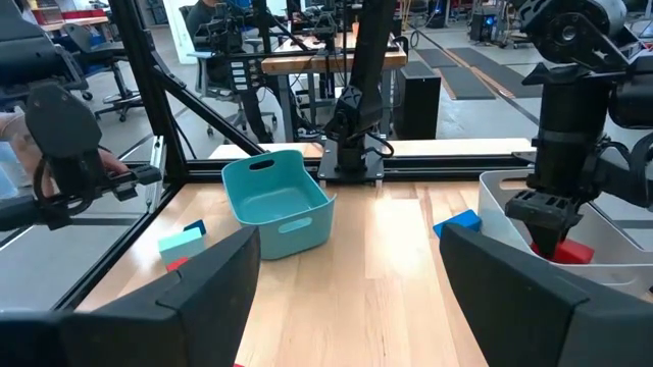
<question>If we keep only the pixel columns to the right of the light blue cube at pixel (x=182, y=245)'s center, is the red block at pixel (x=574, y=254)'s center kept?</question>
<answer>Yes</answer>
<question>After exchanging the two side halves of this picture, would the left half contain the light blue cube at pixel (x=182, y=245)?</question>
<answer>No</answer>
